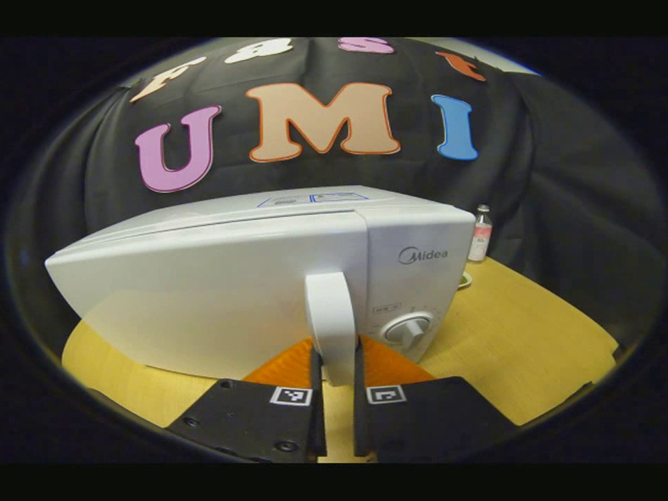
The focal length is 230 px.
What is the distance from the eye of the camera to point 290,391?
7.1cm

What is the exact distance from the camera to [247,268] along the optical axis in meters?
0.12

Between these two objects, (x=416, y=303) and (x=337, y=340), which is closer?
(x=337, y=340)

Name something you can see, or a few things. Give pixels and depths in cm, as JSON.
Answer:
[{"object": "round knob", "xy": [408, 330], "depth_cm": 14.4}, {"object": "upright white door handle", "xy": [330, 313], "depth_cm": 10.4}, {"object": "small bottle", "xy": [481, 235], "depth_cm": 46.5}, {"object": "yellow table", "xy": [518, 334], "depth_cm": 23.1}, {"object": "white microwave oven", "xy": [226, 293], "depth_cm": 12.1}]

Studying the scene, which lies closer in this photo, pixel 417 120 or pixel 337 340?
pixel 337 340

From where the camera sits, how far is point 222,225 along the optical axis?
0.12 meters

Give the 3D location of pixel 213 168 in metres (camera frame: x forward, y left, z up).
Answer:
(0.465, 0.303, 0.237)

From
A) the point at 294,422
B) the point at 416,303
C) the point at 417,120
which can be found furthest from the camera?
the point at 417,120

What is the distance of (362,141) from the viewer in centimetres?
49.1

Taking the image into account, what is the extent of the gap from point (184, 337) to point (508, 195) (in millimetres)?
925

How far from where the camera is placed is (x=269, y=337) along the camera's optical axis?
5.60 inches

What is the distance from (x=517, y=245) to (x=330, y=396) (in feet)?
2.90

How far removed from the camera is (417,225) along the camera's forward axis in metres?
0.12

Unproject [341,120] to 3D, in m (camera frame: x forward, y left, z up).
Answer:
(0.464, -0.017, 0.365)

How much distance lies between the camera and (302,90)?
41.1 cm

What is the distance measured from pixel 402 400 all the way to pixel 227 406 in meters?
0.07

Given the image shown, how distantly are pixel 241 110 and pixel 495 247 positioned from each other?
95.0cm

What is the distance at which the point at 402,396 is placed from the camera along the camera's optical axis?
65mm
